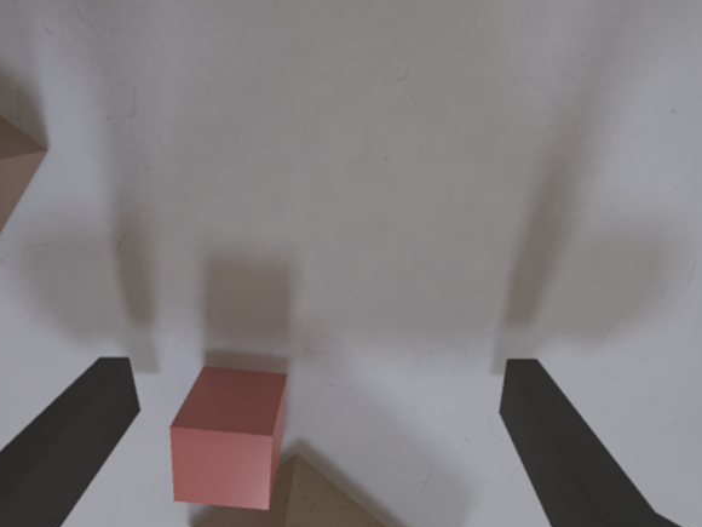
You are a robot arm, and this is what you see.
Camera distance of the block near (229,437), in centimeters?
10.7 centimeters
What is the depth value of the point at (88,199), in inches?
4.4 inches
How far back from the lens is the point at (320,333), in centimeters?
12.5 centimeters
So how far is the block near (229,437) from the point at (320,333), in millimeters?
36 millimeters
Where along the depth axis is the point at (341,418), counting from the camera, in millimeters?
136 millimeters
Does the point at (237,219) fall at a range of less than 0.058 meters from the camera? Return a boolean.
False
